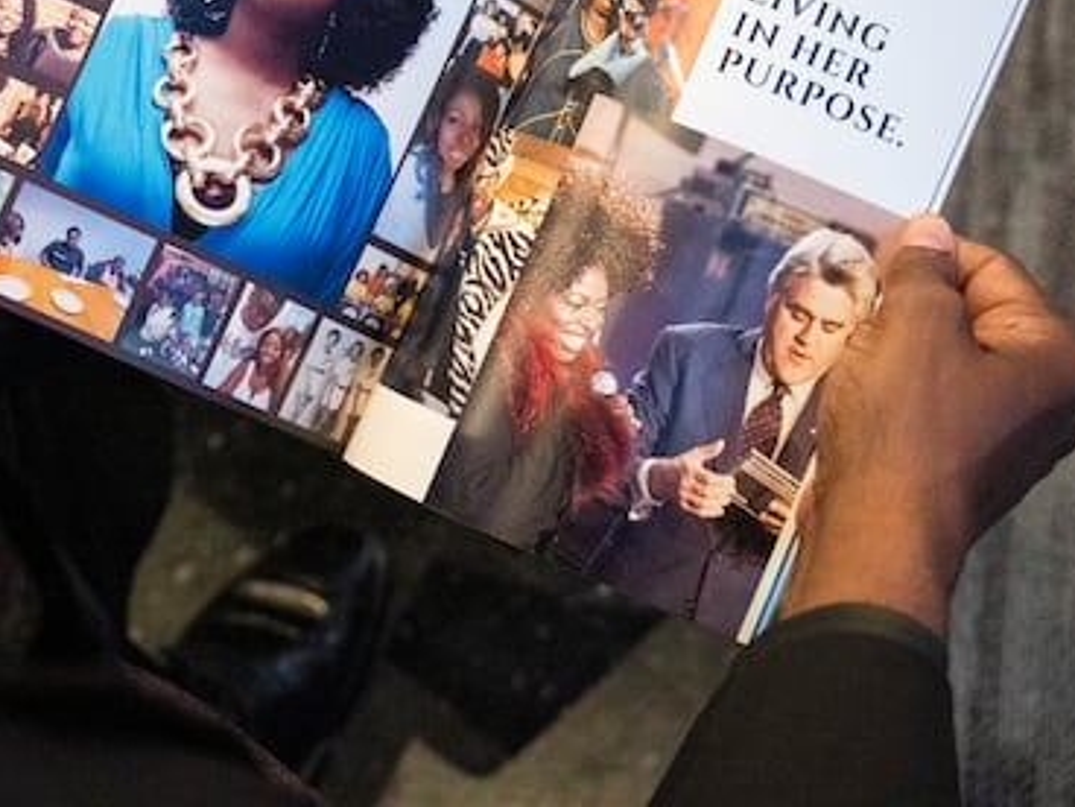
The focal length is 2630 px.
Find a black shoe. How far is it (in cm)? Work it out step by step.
Pixel: (290, 641)
Edges: (238, 723), (363, 533)
Size in pixels = √((363 - 238)² + (723 - 533)²) = 227 px
True size ≈ 16.0 cm
Depth = focal length × true size / size in pixels = 2630 × 16.0 / 227 = 185.4 cm
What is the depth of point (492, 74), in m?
1.567
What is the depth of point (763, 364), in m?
1.464
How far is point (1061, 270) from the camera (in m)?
1.791
